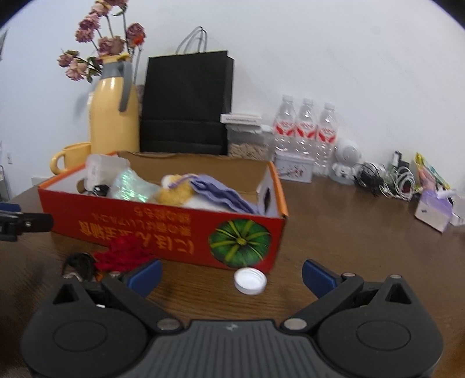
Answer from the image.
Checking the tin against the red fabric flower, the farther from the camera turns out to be the tin.
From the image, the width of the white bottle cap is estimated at 3.3 cm.
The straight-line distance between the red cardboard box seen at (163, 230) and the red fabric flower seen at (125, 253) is 4.5 cm.
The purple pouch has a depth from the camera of 23.1 cm.
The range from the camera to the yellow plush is 23.7 cm.
